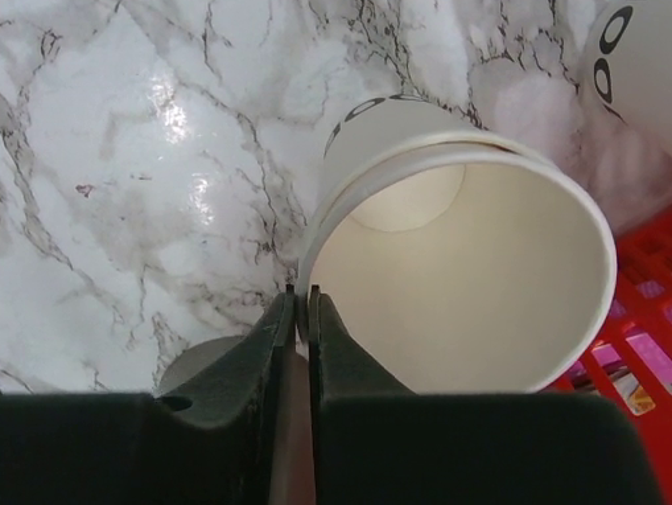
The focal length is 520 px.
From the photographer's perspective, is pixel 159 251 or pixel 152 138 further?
pixel 159 251

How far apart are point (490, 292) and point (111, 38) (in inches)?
7.54

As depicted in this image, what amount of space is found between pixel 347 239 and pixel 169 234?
0.11 meters

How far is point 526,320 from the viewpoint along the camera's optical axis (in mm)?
170

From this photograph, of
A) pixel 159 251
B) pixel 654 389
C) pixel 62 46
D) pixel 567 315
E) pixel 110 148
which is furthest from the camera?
pixel 159 251

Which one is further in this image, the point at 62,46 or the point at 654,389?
the point at 62,46

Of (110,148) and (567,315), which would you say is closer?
(567,315)

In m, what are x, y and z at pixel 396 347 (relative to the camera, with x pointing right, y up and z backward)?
(0.021, -0.033, -0.186)

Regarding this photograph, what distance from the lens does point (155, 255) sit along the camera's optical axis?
276 millimetres

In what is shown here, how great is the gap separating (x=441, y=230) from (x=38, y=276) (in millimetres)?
217

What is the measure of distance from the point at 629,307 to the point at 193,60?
226mm

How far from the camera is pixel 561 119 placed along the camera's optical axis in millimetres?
253

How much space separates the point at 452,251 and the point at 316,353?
0.12 meters

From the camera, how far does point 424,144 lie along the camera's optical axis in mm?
138

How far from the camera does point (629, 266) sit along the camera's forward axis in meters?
0.26

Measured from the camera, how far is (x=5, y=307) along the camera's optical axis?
0.940 ft

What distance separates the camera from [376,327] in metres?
0.19

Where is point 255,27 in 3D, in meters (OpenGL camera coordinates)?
(-0.035, 0.099, -0.224)

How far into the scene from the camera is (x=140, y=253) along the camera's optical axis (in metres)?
0.28

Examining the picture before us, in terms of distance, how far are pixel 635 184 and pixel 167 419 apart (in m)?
0.29

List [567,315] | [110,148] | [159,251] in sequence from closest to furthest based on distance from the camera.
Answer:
1. [567,315]
2. [110,148]
3. [159,251]

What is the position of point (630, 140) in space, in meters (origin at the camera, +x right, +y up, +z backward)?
(0.148, 0.056, -0.260)

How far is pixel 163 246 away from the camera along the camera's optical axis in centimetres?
27.4
